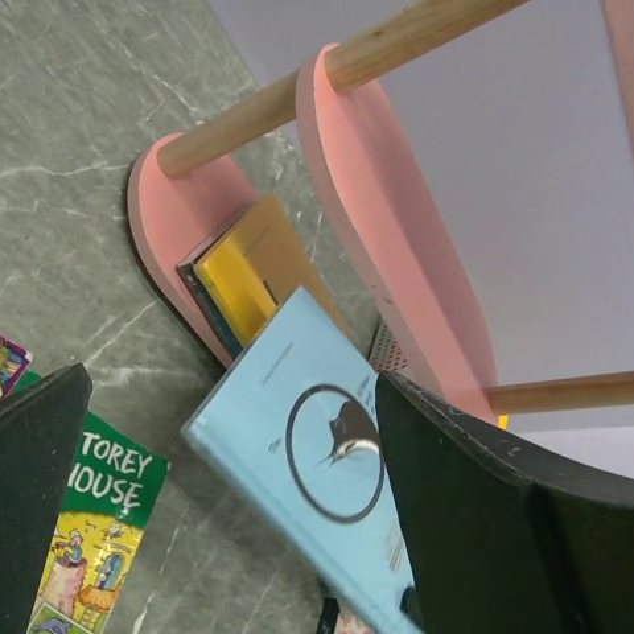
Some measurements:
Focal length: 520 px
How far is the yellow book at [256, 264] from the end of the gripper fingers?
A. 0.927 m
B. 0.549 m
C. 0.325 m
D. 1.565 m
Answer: C
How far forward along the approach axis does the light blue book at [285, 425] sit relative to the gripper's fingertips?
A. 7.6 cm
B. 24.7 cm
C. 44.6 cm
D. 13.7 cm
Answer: A
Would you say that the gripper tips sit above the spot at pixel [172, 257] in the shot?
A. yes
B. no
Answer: B
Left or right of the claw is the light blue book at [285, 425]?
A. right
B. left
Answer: A
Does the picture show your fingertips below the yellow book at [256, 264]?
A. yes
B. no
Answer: A
